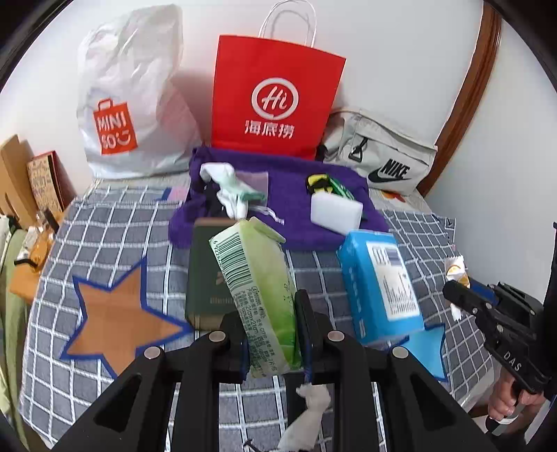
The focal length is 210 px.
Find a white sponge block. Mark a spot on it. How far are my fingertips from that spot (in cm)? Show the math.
Where the fingertips would meet: pixel (274, 297), depth: about 13.1 cm
White sponge block: pixel (336, 208), depth: about 31.6 cm
Ahead = object depth - fingertip depth = 31.6 - 13.1 = 18.5 cm
Right of the fingertips: about 9.4 cm
Down from the fingertips: about -8.6 cm
Total distance = sqrt(ahead^2 + right^2 + down^2) = sqrt(18.5^2 + 9.4^2 + (-8.6)^2) = 22.5 cm
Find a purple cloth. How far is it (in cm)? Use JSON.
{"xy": [288, 194], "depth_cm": 39.1}
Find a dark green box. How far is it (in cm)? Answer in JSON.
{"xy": [208, 271], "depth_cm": 20.3}
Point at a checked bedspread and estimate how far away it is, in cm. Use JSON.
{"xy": [104, 226], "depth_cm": 26.7}
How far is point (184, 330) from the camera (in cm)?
21.5
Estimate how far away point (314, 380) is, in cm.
6.7
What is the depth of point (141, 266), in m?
0.249
